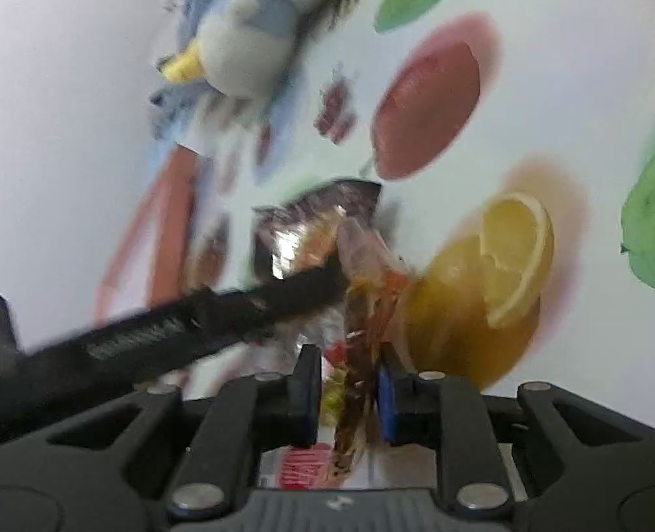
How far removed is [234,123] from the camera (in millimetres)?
535

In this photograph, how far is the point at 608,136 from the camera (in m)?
0.152

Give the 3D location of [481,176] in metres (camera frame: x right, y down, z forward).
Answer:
(0.067, -0.039, 0.201)

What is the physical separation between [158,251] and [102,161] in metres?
1.119

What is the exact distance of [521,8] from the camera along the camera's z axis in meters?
0.209

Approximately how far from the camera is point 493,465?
0.212ft

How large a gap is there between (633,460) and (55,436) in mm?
92

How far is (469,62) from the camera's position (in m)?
0.231

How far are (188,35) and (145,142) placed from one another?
1209 mm

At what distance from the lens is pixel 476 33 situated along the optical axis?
0.233 metres

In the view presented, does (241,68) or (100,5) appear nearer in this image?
(241,68)

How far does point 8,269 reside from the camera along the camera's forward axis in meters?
1.272

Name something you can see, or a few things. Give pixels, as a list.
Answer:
- thin clear snack packet (360, 294)

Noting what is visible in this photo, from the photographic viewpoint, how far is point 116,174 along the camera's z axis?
4.807 ft

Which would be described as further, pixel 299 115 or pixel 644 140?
pixel 299 115

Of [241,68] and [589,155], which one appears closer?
[589,155]

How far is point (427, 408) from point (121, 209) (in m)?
1.590

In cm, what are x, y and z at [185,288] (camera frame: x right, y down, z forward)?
(-14.7, 2.4, 48.8)
